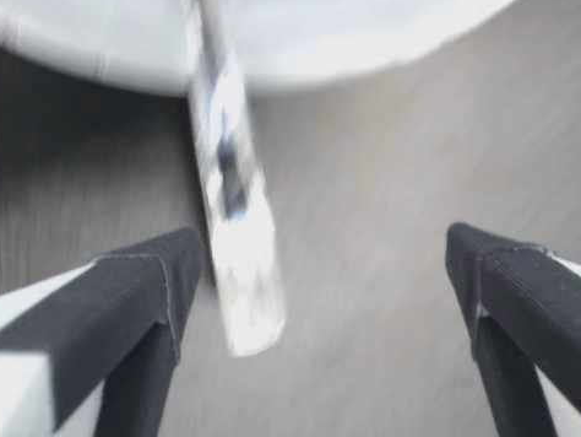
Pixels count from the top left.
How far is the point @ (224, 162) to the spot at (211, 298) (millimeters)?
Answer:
39
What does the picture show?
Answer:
It shows a shiny metal handle resting against a white dish on a grey-brown surface, between two dark gripper fingers.
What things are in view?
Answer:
A silver metal handle, the edge of a white dish, a grey-brown surface and two gripper fingers.
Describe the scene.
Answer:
A blurry close-up shows a shiny silver handle, likely of a utensil, lying on a grey-brown surface and reaching up over the rim of a white, curved dish. Two dark gripper fingers with white parts come in from the left and right edges.
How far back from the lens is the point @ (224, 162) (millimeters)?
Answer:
205
